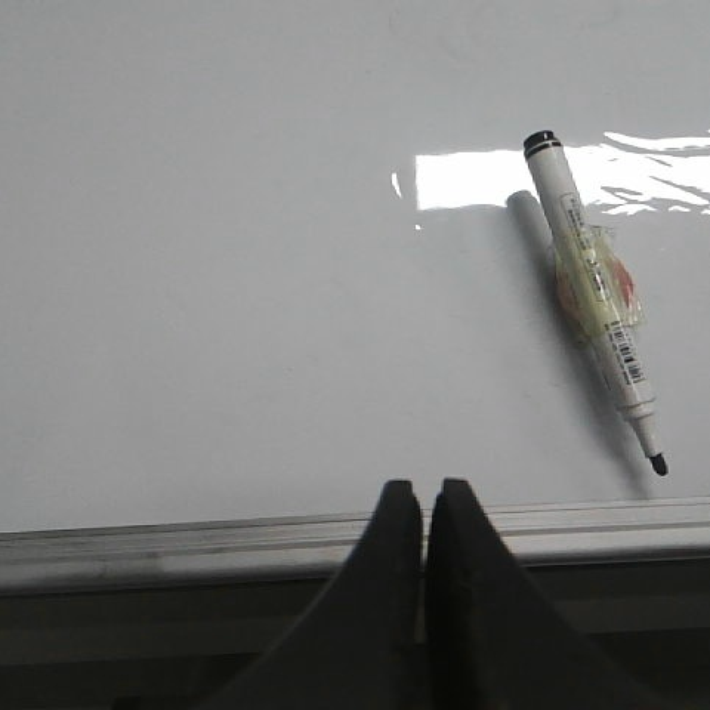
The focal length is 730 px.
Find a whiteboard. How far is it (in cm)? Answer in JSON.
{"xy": [252, 292], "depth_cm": 29.2}
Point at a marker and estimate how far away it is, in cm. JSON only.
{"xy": [607, 332], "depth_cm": 27.0}
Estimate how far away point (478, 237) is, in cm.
30.5
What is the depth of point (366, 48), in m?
0.327
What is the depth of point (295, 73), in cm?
32.1
